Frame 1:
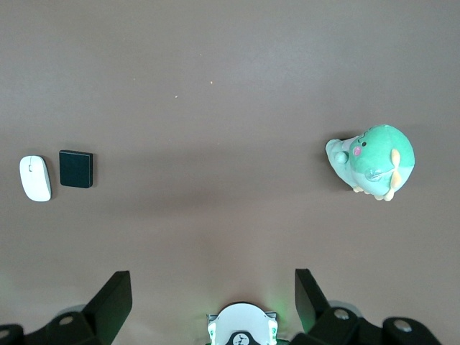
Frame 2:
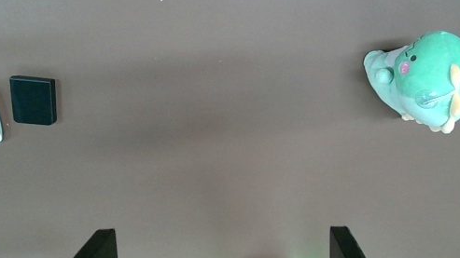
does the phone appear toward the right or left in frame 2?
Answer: Left.
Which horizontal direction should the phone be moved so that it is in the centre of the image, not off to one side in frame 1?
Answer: Right.
